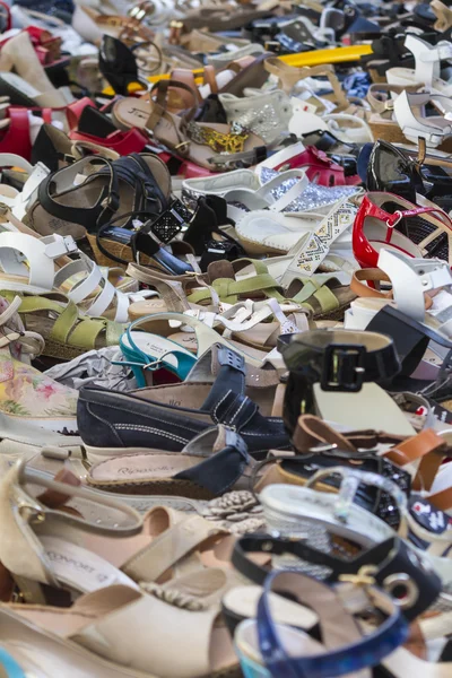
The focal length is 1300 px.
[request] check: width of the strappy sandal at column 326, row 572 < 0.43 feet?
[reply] yes
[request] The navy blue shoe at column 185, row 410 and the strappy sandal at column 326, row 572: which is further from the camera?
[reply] navy blue shoe
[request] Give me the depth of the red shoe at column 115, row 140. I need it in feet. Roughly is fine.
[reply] 8
